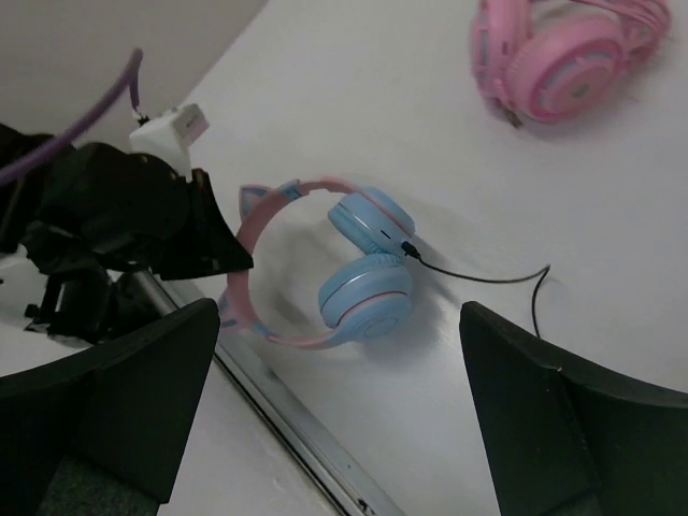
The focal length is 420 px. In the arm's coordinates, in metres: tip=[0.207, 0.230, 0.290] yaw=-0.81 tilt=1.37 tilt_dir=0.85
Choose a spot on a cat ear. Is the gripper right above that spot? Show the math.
Cat ear: pixel (252, 194)
Spot straight below the gripper: (475, 408)
Offset right in the picture ≈ -0.205 m
Offset up in the picture ≈ 0.231 m
Picture right, in the arm's axes = (cos(yaw), sin(yaw)) = (cos(-0.81), sin(-0.81)) = (0.689, -0.724)
Picture up, in the arm's axes = (-sin(yaw), cos(yaw)) = (0.724, 0.689)
Move = offset right × picture right + offset up × picture up = -0.205 × (0.689, -0.724) + 0.231 × (0.724, 0.689) = (0.026, 0.308) m
Target = tip + move = (0.207, 0.230) + (0.026, 0.308) = (0.233, 0.538) m
Distance to move = √(0.026² + 0.308²) = 0.309 m
Lined up (within 0.02 m)? 0.309 ≥ 0.02, so no
